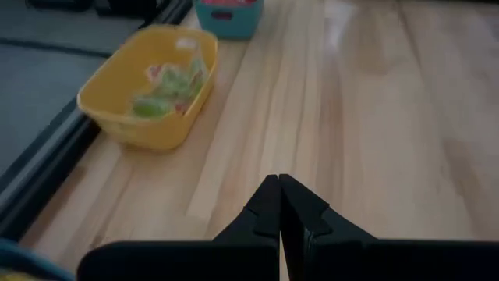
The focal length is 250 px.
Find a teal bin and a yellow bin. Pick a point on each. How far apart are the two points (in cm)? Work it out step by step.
Teal bin: at (229, 20), depth: about 37.3 cm
Yellow bin: at (151, 49), depth: about 32.3 cm
Offset across the image: about 11.4 cm
Depth offset = 37.3 - 32.3 = 5.0 cm
Straight-line distance = sqrt(offset across the image^2 + depth offset^2) = sqrt(11.4^2 + 5.0^2) = 12.4 cm
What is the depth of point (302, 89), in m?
0.34
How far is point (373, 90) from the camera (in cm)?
33.5
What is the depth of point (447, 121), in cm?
30.1
